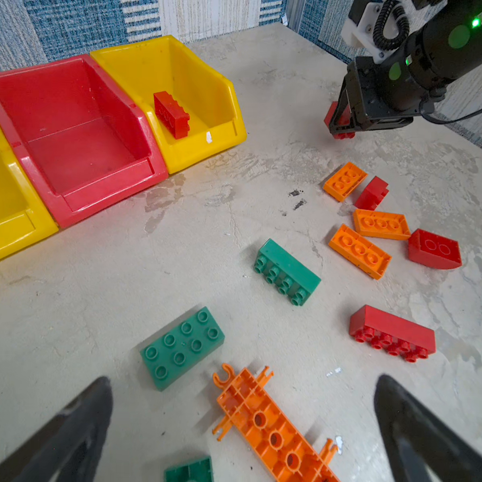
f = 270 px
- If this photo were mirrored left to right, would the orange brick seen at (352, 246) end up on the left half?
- yes
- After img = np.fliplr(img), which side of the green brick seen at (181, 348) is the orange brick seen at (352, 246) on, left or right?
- left
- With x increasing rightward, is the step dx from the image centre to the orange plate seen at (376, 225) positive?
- yes
